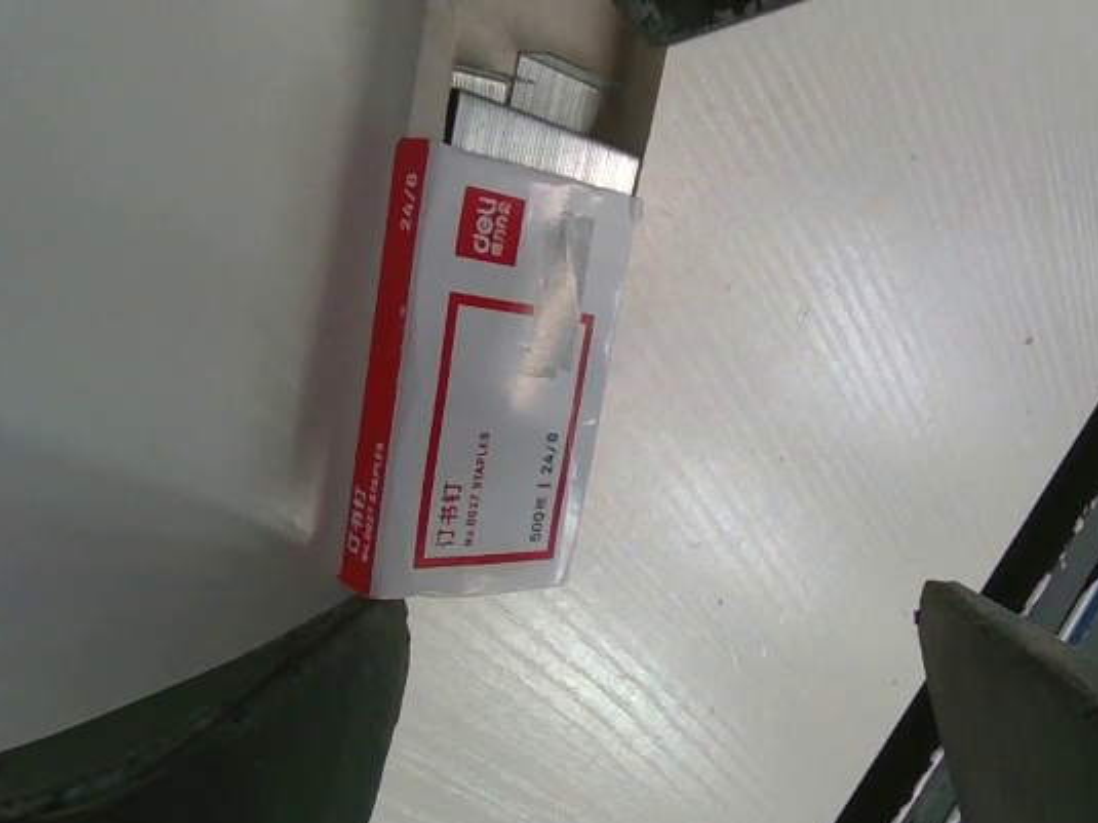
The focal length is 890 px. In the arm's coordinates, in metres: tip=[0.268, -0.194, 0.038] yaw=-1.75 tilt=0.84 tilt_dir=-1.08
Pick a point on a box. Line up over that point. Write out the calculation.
Box: at (503, 251)
Going straight down, the gripper lands at: (550, 540)
Gap right in the picture ≈ -0.012 m
Gap up in the picture ≈ 0.057 m
Picture right, in the arm's axes = (cos(yaw), sin(yaw)) = (cos(-1.75), sin(-1.75)) = (-0.178, -0.984)
Picture up, in the arm's axes = (-sin(yaw), cos(yaw)) = (0.984, -0.178)
Move = gap right · picture right + gap up · picture up = -0.012 · (-0.178, -0.984) + 0.057 · (0.984, -0.178) = (0.058, 0.002) m
Goal = tip + move = (0.268, -0.194) + (0.058, 0.002) = (0.326, -0.192) m
Length of the move = √(0.058² + 0.002²) = 0.058 m
Lined up before moving (within 0.02 m)? 0.058 ≥ 0.02, so no
